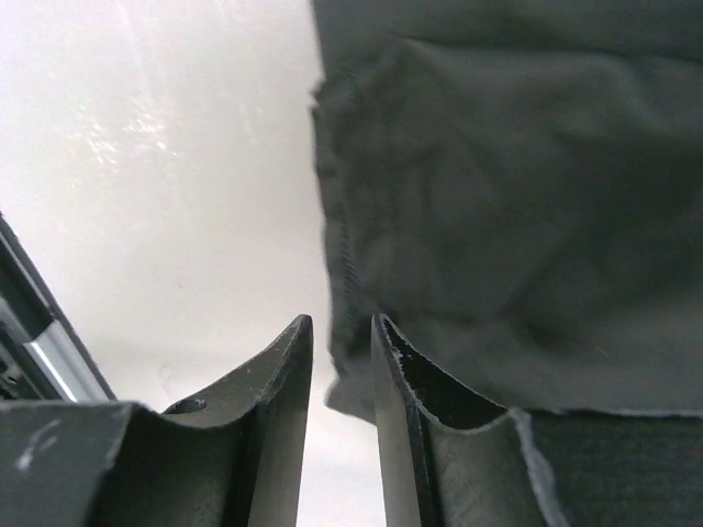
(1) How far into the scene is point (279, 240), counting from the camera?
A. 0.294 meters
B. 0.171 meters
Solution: B. 0.171 meters
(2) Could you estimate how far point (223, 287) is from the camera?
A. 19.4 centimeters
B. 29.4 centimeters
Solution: A. 19.4 centimeters
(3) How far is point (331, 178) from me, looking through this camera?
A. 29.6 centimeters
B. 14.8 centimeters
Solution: B. 14.8 centimeters
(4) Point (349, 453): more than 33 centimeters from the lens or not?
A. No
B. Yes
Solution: A. No
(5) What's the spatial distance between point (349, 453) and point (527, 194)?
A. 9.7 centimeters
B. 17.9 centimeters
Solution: B. 17.9 centimeters
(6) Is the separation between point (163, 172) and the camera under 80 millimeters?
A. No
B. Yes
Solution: A. No
